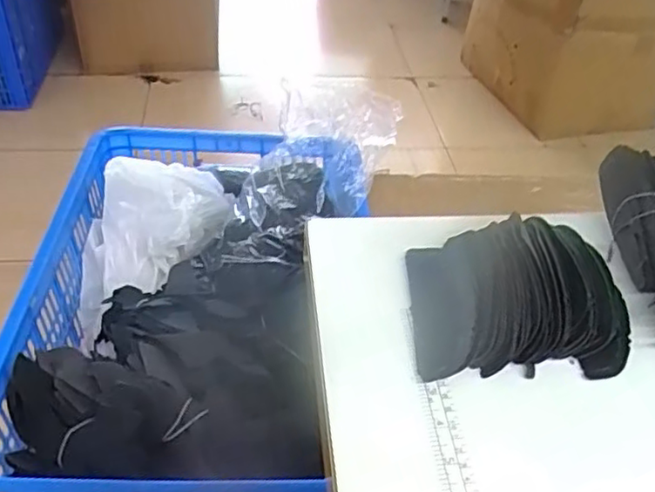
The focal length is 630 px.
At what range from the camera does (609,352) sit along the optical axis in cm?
44.4

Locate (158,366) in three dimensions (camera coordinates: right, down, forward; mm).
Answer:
(-178, 127, 666)

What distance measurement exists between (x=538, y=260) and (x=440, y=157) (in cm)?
177.7

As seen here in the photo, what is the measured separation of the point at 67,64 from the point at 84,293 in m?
1.748

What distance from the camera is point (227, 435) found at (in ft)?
2.131

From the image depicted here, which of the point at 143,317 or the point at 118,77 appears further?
the point at 118,77

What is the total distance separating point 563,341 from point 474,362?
0.210 feet

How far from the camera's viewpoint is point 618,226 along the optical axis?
50.8cm

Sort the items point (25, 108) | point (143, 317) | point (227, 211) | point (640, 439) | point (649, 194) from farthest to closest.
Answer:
point (25, 108) > point (227, 211) > point (143, 317) > point (649, 194) > point (640, 439)

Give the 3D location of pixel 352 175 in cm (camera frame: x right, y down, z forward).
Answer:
(3.6, -10.2, 92.1)

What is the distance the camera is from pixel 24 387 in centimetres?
65.7

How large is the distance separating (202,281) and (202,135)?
0.267 metres

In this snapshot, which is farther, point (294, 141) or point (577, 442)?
point (294, 141)

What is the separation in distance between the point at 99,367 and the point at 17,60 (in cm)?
178.4

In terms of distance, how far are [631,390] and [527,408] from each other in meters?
0.080

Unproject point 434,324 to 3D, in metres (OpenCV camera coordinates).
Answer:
(0.077, 0.057, 0.459)

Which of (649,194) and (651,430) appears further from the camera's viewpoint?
(649,194)

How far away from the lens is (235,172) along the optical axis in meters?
1.008

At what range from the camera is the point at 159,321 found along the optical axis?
0.709 meters

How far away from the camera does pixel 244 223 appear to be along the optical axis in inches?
34.44

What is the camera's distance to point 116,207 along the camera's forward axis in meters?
0.875

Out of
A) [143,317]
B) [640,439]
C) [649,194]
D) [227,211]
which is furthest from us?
[227,211]

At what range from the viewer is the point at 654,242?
495mm
